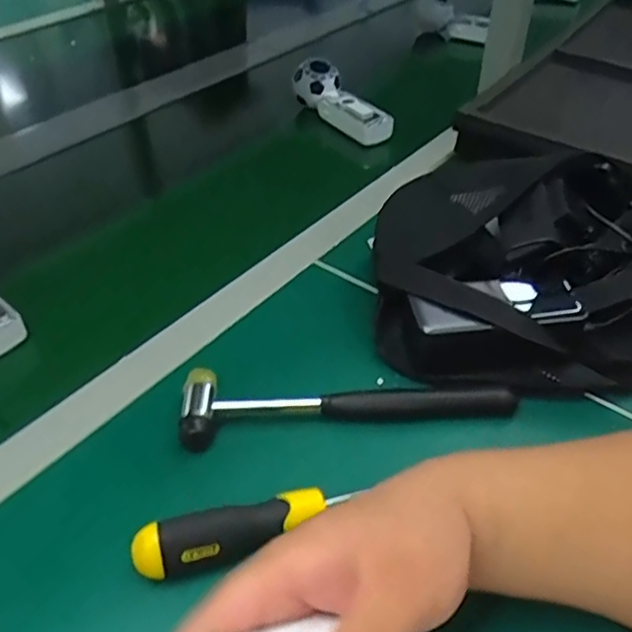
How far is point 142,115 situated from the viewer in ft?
4.391

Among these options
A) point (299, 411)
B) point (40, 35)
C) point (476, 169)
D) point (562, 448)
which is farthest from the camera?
point (40, 35)

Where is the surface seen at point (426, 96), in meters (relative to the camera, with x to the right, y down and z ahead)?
(0.201, -0.398, 1.111)

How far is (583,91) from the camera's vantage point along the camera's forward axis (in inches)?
33.42

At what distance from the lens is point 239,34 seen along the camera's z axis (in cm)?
159.5

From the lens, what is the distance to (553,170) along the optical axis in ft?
1.640

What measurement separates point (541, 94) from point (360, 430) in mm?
704

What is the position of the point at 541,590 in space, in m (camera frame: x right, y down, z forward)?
(0.116, 0.141, 0.316)

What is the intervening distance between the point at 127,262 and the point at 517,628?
116.1 cm

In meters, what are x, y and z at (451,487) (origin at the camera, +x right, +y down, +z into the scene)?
(0.065, 0.082, 0.293)

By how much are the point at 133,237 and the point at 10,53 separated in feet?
1.367

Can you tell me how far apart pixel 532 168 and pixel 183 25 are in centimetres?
129.0

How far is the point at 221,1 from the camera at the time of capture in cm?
151.4

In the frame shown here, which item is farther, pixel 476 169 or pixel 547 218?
pixel 476 169

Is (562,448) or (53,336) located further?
(53,336)

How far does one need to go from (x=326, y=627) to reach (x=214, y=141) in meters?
1.393

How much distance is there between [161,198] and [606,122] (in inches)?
36.11

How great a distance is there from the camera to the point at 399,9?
1.184m

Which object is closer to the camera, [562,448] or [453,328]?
[562,448]

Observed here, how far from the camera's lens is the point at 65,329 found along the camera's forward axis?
125.2 cm

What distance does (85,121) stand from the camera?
49.42 inches

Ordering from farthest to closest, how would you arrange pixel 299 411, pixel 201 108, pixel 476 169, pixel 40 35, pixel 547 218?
pixel 201 108, pixel 40 35, pixel 476 169, pixel 547 218, pixel 299 411

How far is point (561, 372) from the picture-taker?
18.42 inches
